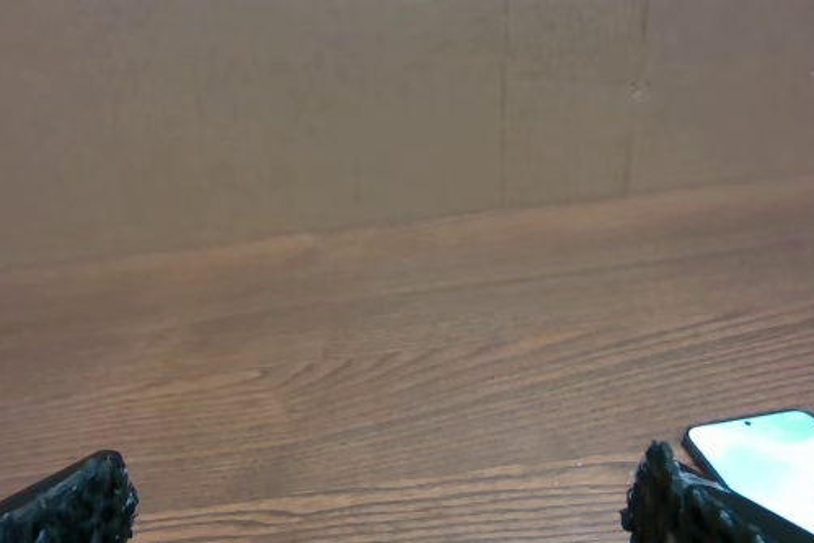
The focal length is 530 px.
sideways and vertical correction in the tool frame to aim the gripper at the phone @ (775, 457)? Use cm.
You'd move 20.3 cm to the right and 12.7 cm down.
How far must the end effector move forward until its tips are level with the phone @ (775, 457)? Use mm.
Around 140 mm to go.
